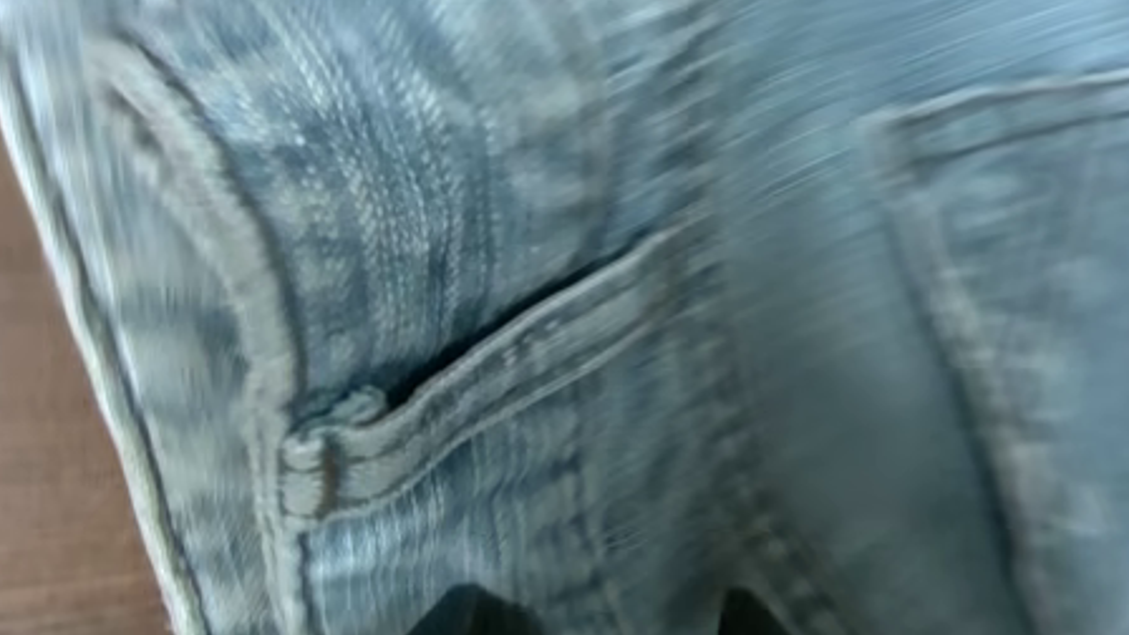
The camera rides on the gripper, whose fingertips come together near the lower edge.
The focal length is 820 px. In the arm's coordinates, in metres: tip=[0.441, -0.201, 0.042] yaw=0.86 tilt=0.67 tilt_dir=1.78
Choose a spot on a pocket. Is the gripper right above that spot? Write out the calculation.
Pocket: pixel (369, 447)
Going straight down, the gripper lands at: (495, 562)
Offset right in the image ≈ -0.020 m
Offset up in the image ≈ 0.019 m
Image right, in the arm's axes = (cos(yaw), sin(yaw)) = (cos(0.86), sin(0.86)) = (0.652, 0.758)
Image up, in the arm's axes = (-sin(yaw), cos(yaw)) = (-0.758, 0.652)
Move = offset right × image right + offset up × image up = -0.020 × (0.652, 0.758) + 0.019 × (-0.758, 0.652) = (-0.027, -0.003) m
Target = tip + move = (0.441, -0.201) + (-0.027, -0.003) = (0.414, -0.204) m
Distance to move = √((-0.027)² + (-0.003)²) = 0.027 m
Lined up (within 0.02 m)? 0.027 ≥ 0.02, so no
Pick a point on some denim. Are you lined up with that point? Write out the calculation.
Denim: pixel (684, 240)
Going straight down, the gripper lands at: (495, 562)
Offset right in the image ≈ 0.035 m
Offset up in the image ≈ 0.055 m
Image right, in the arm's axes = (cos(yaw), sin(yaw)) = (cos(0.86), sin(0.86)) = (0.652, 0.758)
Image up, in the arm's axes = (-sin(yaw), cos(yaw)) = (-0.758, 0.652)
Move = offset right × image right + offset up × image up = 0.035 × (0.652, 0.758) + 0.055 × (-0.758, 0.652) = (-0.019, 0.062) m
Target = tip + move = (0.441, -0.201) + (-0.019, 0.062) = (0.422, -0.139) m
Distance to move = √((-0.019)² + 0.062²) = 0.065 m
Lined up (within 0.02 m)? 0.065 ≥ 0.02, so no
